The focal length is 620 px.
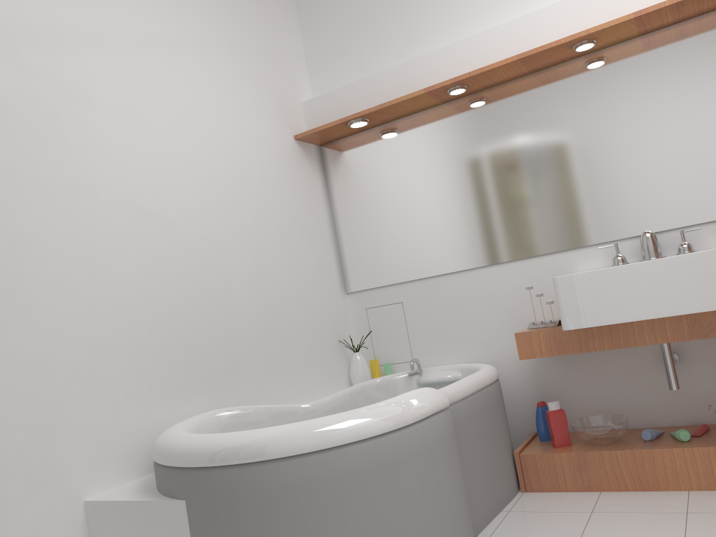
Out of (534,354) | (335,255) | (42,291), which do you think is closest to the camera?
(42,291)

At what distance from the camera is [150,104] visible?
2553 mm

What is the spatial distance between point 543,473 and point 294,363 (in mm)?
1255

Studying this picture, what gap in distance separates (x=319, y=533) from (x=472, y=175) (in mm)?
2090

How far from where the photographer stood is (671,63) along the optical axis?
2.75 meters

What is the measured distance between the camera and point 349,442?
5.53 feet

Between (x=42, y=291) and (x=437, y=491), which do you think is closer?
(x=437, y=491)

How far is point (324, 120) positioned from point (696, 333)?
2.15 metres

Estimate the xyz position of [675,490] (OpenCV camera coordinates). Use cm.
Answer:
(127, 89, 247)

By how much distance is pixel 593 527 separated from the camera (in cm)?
227

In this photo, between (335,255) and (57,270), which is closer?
(57,270)

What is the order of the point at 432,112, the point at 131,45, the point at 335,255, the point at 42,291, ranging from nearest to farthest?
the point at 42,291 → the point at 131,45 → the point at 432,112 → the point at 335,255

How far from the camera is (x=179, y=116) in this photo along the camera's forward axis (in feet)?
8.81

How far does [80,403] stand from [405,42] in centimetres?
245

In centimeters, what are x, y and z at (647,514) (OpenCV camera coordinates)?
(107, 91, 229)

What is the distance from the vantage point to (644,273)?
2.33 metres

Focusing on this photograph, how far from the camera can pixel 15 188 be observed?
198 centimetres

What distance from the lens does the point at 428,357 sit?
337cm

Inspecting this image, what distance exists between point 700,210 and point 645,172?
285 millimetres

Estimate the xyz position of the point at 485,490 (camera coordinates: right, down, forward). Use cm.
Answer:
(52, 90, 251)

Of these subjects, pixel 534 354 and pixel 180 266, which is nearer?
pixel 180 266

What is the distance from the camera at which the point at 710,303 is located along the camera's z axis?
7.32 feet

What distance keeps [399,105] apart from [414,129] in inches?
8.7
